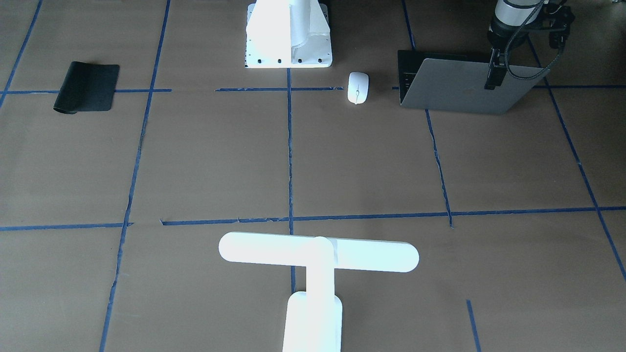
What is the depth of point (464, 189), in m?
0.889
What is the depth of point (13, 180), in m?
0.845
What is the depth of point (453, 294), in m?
0.777
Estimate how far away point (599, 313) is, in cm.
77.8
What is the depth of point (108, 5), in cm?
110.5
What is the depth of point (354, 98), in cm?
96.8
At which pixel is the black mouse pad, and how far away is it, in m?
(103, 77), 0.982 m
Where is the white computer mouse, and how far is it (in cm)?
(357, 93), 97.2 cm
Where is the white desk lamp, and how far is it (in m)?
(314, 317), 0.425 m
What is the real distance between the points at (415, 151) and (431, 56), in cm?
35.8
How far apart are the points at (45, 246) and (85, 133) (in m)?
0.307
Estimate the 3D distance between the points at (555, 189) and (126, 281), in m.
1.090
